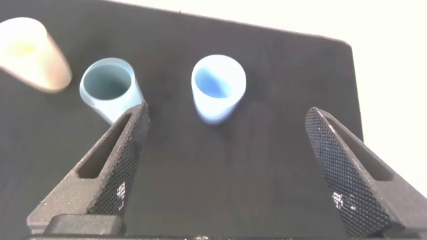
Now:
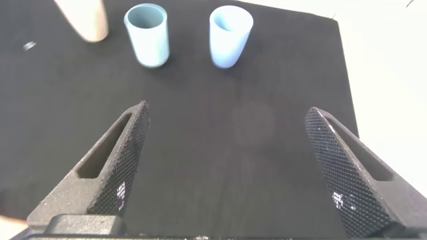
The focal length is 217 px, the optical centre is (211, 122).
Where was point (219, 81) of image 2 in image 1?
[206, 140]
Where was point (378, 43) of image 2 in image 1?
[398, 73]
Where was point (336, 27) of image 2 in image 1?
[349, 52]
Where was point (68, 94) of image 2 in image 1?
[22, 170]
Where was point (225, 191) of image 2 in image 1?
out of view
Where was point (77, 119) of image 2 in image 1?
[33, 206]
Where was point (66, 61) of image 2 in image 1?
[19, 122]
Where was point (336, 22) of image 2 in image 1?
[349, 46]
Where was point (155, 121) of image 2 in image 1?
[128, 203]
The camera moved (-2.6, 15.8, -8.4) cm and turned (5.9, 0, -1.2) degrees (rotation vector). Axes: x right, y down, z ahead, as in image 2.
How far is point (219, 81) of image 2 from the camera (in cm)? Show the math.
Match in image 1: (206, 140)
Lens distortion: small
Corrected for the turn = (206, 140) rotated by (-5.9, 0, 1.2) degrees = (205, 163)
Disparity in y = 163 - 81 = 82 px
Pixels from centre = 163 - 122 = 41 px
Depth = (focal length × move down - pixels from centre × move ahead) / disparity = (217 × 15.8 - 41 × (-8.4)) / 82 = (3428.6 - (-344.4)) / 82 = 3773 / 82 = 46.0 cm
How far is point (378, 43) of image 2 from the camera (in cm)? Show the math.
Match in image 1: (398, 73)
Lens distortion: small
Corrected for the turn = (398, 73) rotated by (-5.9, 0, 1.2) degrees = (396, 100)
Disparity in y = 100 - 43 = 57 px
Pixels from centre = 100 - 122 = -22 px
Depth = (focal length × move down - pixels from centre × move ahead) / disparity = (217 × 15.8 - (-22) × (-8.4)) / 57 = (3428.6 - 184.8) / 57 = 3243.8 / 57 = 56.9 cm
